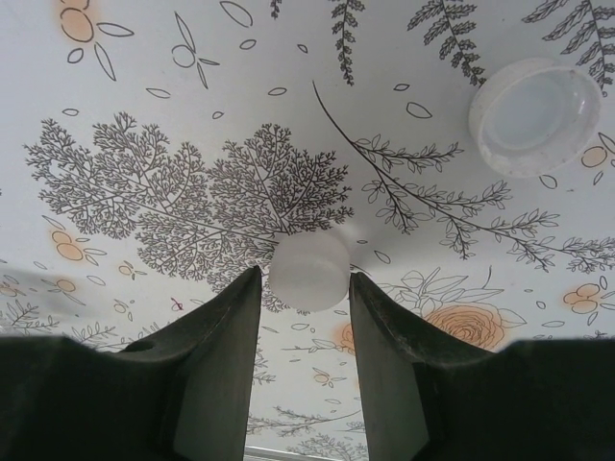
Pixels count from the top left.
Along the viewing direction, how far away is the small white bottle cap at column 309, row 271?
5.4 inches
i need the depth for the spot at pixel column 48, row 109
5.0 inches
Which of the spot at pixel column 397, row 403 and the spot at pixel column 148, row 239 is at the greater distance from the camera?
The spot at pixel column 148, row 239
